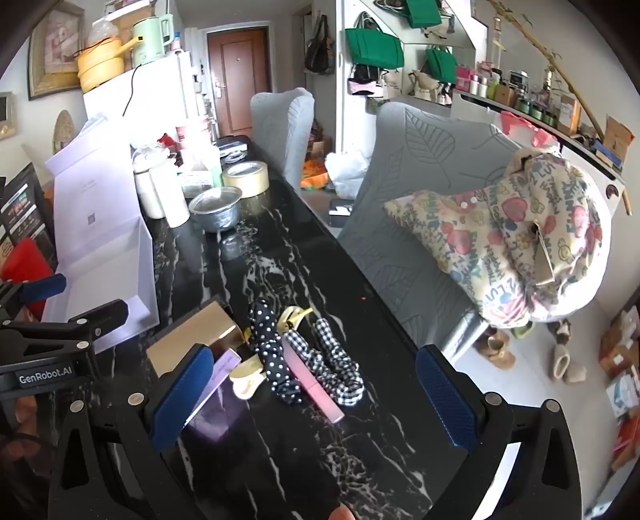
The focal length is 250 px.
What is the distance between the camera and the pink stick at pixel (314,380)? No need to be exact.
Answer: 209 mm
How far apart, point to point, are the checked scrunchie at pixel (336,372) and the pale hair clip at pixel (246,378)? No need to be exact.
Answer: 83 mm
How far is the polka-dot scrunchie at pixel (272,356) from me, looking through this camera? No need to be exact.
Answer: 205 mm
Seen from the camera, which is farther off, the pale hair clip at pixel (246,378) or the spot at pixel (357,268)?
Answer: the spot at pixel (357,268)
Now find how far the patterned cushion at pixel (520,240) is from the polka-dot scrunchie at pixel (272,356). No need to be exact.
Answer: 303 mm
